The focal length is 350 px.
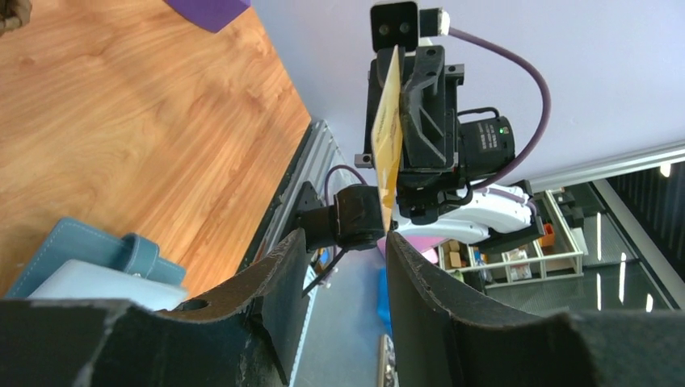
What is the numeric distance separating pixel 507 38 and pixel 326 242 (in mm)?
481

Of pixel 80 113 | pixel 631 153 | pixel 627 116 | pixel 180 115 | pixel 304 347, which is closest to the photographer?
pixel 80 113

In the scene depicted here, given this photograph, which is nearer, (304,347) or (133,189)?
(133,189)

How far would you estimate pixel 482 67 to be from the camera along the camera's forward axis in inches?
25.75

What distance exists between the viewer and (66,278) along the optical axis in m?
0.20

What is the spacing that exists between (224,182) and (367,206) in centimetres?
18.9

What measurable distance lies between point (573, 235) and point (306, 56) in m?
4.80

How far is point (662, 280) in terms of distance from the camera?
3831mm

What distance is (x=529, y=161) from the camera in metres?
0.77

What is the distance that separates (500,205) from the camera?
1.586ft

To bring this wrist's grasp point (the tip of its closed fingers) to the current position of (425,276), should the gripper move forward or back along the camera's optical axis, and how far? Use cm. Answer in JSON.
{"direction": "back", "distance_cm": 5.6}

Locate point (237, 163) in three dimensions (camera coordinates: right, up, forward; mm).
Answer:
(-145, 44, 452)

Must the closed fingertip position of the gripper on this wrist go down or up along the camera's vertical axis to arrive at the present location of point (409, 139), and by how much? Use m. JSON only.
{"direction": "up", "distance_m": 0.054}

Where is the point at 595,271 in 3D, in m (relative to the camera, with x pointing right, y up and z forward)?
(3.028, -0.914, 4.237)

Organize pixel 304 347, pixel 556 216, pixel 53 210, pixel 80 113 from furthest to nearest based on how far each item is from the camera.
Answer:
pixel 556 216 > pixel 304 347 > pixel 80 113 > pixel 53 210

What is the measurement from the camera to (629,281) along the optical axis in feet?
13.37

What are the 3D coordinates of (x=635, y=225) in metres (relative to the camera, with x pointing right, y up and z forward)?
(3.488, -0.347, 4.201)

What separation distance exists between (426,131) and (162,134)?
264 mm

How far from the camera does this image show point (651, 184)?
13.082 feet

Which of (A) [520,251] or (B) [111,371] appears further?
(A) [520,251]

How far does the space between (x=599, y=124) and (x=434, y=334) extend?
0.81m

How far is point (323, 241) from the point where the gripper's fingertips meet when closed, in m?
0.38

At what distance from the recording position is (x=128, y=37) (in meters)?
0.34

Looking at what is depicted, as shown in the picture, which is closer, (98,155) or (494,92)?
(98,155)

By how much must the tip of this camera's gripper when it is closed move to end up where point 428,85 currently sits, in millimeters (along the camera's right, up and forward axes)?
(60, 99, 107)

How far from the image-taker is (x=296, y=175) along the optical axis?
1.959ft

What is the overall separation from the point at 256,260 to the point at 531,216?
402 millimetres
